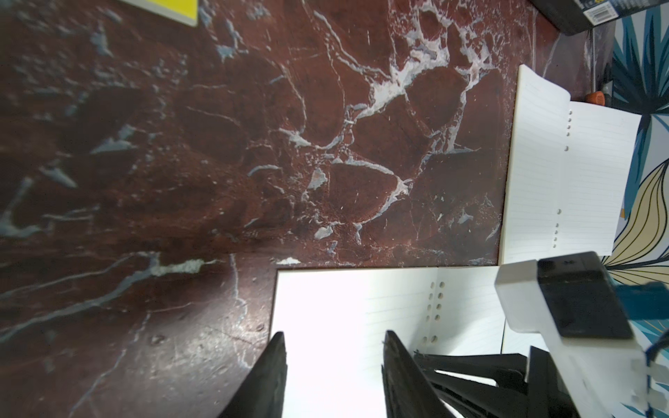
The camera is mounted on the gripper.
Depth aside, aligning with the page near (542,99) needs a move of 259 mm to the right and 70 mm up.
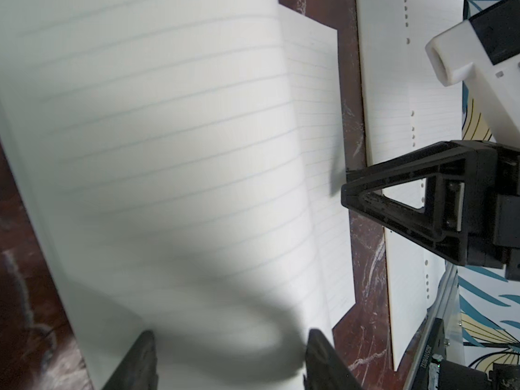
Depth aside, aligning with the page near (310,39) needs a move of 57 mm to the right and 64 mm up.
